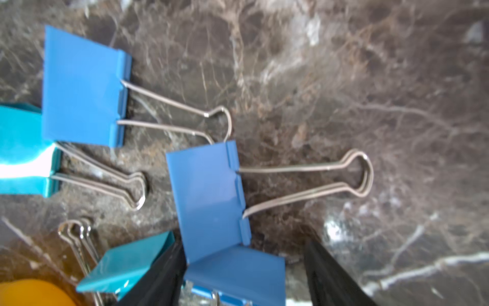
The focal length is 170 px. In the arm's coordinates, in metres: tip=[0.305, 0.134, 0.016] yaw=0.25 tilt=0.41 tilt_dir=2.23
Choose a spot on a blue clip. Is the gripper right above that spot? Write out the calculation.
Blue clip: pixel (235, 272)
Spot straight below the gripper: (243, 251)
Error right in the picture ≈ -0.002 m
Error up in the picture ≈ -0.003 m
Picture right, in the arm's axes = (cos(yaw), sin(yaw)) = (cos(0.25), sin(0.25)) = (0.969, 0.247)
Picture up, in the arm's axes = (-sin(yaw), cos(yaw)) = (-0.247, 0.969)
Move = error right * picture right + error up * picture up = -0.002 * (0.969, 0.247) + (-0.003) * (-0.247, 0.969) = (-0.001, -0.003) m
Target = tip + move = (0.305, 0.134) + (-0.001, -0.003) = (0.304, 0.131) m
Length of the move = sqrt((-0.001)^2 + (-0.003)^2) = 0.003 m
Lined up (within 0.02 m)? 0.003 < 0.02, so yes
